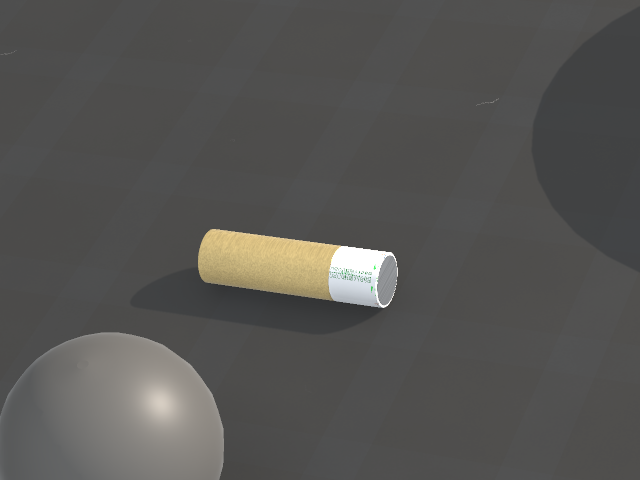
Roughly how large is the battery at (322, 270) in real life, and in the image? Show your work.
Physical size: about 6.7 cm
Edges: (199, 253), (396, 281)
Apparent size = sqrt((396 - 199)^2 + (281 - 253)^2) = 199 px
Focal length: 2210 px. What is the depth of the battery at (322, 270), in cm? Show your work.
Depth = focal length * physical size / apparent size = 2210 * 6.7 / 199 = 74.4 cm
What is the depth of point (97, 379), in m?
0.620
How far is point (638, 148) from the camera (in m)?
0.762
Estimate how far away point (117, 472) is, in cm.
61.4
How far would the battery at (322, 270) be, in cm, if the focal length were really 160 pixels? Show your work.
Depth = focal length * physical size / apparent size = 160 * 6.7 / 199 = 5.4 cm
